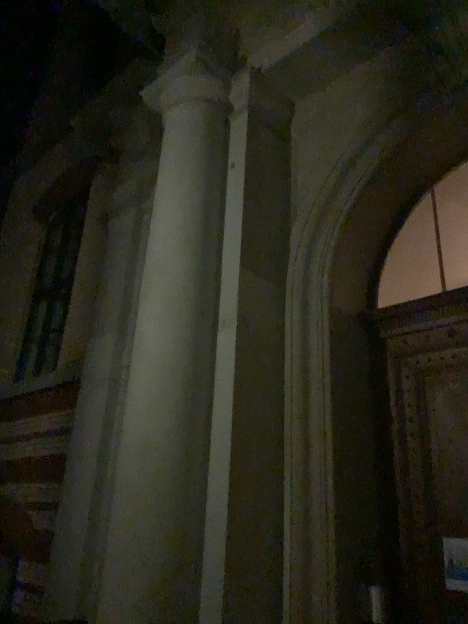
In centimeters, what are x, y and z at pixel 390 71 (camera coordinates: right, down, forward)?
(119, -178, 397)

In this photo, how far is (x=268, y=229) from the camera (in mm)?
4250

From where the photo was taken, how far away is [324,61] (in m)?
4.36

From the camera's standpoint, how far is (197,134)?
14.1ft

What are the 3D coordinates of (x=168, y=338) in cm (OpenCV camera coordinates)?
(-44, 22, 352)

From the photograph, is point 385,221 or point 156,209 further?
point 385,221

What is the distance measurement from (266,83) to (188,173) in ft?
4.00

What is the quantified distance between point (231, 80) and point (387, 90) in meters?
1.32

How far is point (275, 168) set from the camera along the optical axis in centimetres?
454

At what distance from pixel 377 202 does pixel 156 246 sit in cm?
183

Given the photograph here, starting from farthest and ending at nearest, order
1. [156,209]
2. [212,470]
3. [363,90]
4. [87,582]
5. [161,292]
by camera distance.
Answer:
[363,90], [156,209], [161,292], [212,470], [87,582]

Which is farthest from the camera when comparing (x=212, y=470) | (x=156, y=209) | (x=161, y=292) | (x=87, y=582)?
(x=156, y=209)

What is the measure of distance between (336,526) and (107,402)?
5.66 feet

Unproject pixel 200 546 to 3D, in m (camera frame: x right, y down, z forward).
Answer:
(-0.20, 1.47, 3.19)

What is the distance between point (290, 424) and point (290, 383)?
29 centimetres

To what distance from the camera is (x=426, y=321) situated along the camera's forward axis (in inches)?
152

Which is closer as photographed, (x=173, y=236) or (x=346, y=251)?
(x=173, y=236)

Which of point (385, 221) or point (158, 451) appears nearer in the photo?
point (158, 451)

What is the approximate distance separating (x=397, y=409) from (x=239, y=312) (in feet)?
4.56

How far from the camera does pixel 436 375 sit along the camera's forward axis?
3736mm

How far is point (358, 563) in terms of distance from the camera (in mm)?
3453

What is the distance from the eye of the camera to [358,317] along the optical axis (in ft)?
13.5

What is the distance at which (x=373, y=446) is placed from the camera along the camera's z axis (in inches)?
148
